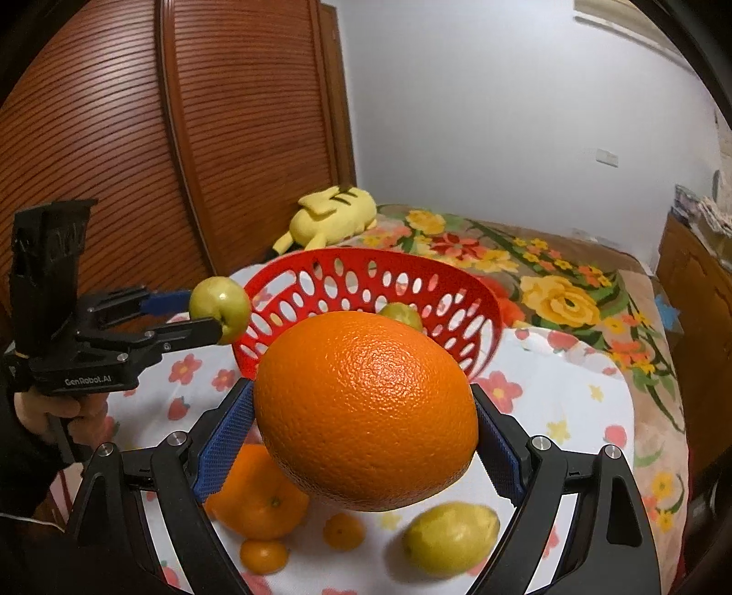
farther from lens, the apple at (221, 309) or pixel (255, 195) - Pixel (255, 195)
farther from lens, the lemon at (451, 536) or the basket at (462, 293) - The basket
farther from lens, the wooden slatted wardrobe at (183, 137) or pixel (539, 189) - Pixel (539, 189)
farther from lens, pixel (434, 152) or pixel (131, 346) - Pixel (434, 152)
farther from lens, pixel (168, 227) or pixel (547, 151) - Pixel (547, 151)
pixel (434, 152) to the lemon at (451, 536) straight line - 211.0 cm
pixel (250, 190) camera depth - 87.6 cm
